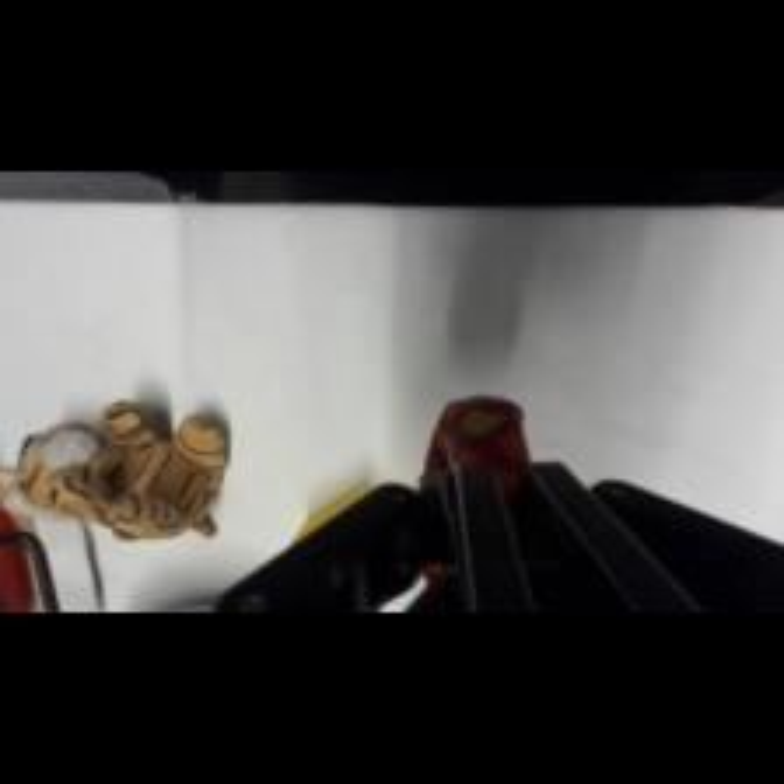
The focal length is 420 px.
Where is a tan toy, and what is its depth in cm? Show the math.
Pixel: (134, 467)
Edge pixels: (112, 534), (132, 403)
Apparent size = sqrt((132 - 112)^2 + (534 - 403)^2) = 133 px
Physical size: about 8.2 cm
Distance from the camera = focal length * physical size / apparent size = 420 * 8.2 / 133 = 25.9 cm
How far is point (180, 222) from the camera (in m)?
0.27
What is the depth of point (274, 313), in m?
0.28
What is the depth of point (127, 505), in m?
0.23
